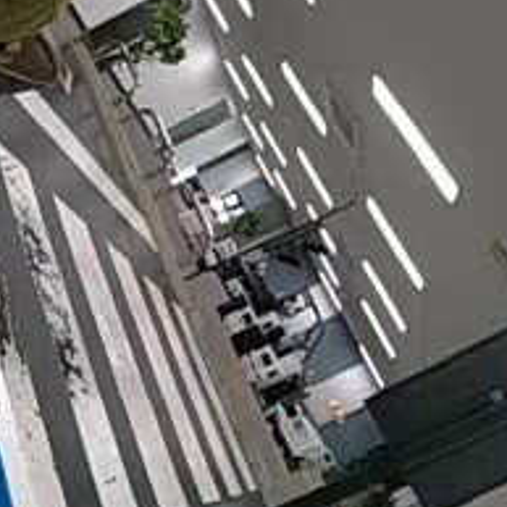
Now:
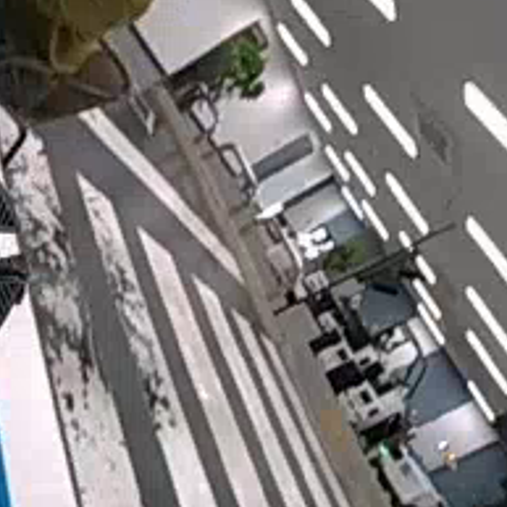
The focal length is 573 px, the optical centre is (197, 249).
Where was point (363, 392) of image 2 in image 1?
[265, 355]
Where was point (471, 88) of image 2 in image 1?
[378, 79]
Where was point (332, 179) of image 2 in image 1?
[247, 146]
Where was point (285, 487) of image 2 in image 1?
[187, 445]
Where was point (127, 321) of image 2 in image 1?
[43, 293]
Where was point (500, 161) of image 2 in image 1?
[399, 149]
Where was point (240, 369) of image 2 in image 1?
[150, 335]
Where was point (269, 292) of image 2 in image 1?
[180, 258]
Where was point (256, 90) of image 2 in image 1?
[177, 55]
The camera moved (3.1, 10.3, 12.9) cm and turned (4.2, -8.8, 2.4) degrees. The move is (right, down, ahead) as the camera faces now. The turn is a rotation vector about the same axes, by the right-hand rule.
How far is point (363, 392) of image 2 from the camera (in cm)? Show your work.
Same point in image 1: (265, 355)
Lens distortion: small
With the camera's turn undone = (265, 355) rotated by (-4.2, 8.8, -2.4) degrees = (364, 398)
Disparity in y = 398 − 392 = 6 px, too small to triangulate
Depth by eye ≈ 923.2 cm
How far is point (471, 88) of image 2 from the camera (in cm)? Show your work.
Same point in image 1: (378, 79)
Lens distortion: small
With the camera's turn undone = (378, 79) rotated by (-4.2, 8.8, -2.4) degrees = (469, 105)
Disparity in y = 105 − 88 = 17 px
Pixels from centre = 105 − 249 = -144 px
Depth = (focal length × move down − pixels from centre × move ahead) ÷ disparity = (573 × 10.3 − (-144) × 12.9) ÷ 17 = (5901.9 − (-1857.6)) ÷ 17 = 7759.5 ÷ 17 = 456.4 cm
